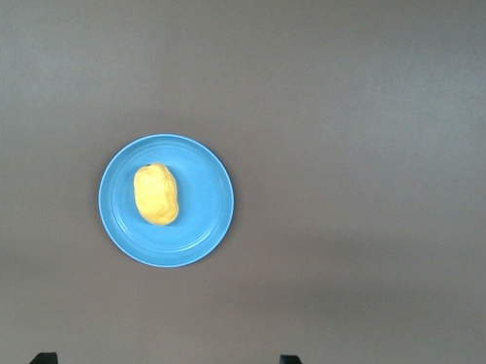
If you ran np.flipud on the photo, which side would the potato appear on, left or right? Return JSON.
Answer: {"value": "left"}
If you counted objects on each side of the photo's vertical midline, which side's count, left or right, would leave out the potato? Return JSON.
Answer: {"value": "right"}
